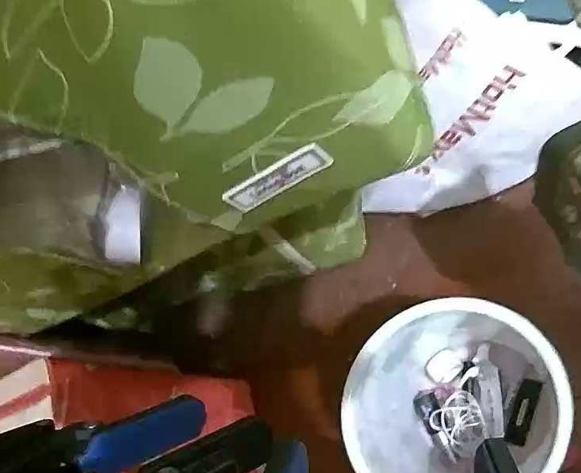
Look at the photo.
* **camera range to point x=550, y=314:** 20 inches
* **point x=139, y=70 distance to camera:** 7 inches
* **point x=470, y=440 vs point x=115, y=130 farther:** Point x=470, y=440
* **distance from camera to point x=389, y=30:** 9 inches
* **point x=218, y=85 camera range:** 8 inches
* **point x=1, y=93 distance from viewpoint:** 7 inches
